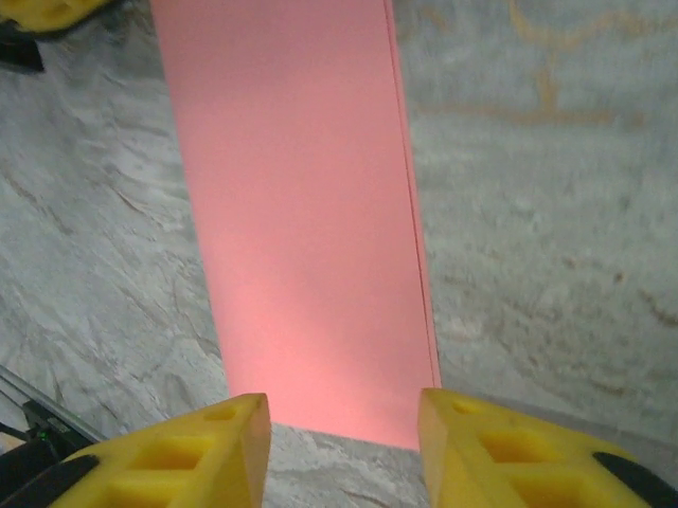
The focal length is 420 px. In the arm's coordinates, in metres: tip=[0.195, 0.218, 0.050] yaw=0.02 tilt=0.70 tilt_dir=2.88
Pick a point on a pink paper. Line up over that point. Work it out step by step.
Pink paper: pixel (286, 92)
Spot straight below the gripper: (420, 350)
Offset right in the picture ≈ -0.046 m
Offset up in the picture ≈ 0.074 m
Picture right, in the arm's axes = (cos(yaw), sin(yaw)) = (cos(0.02), sin(0.02)) = (1.000, 0.020)
Picture up, in the arm's axes = (-sin(yaw), cos(yaw)) = (-0.020, 1.000)
Move = offset right × picture right + offset up × picture up = -0.046 × (1.000, 0.020) + 0.074 × (-0.020, 1.000) = (-0.047, 0.073) m
Target = tip + move = (0.195, 0.218) + (-0.047, 0.073) = (0.148, 0.291) m
Length of the move = √((-0.047)² + 0.073²) = 0.087 m
Lined up already (within 0.02 m)? 0.087 ≥ 0.02, so no
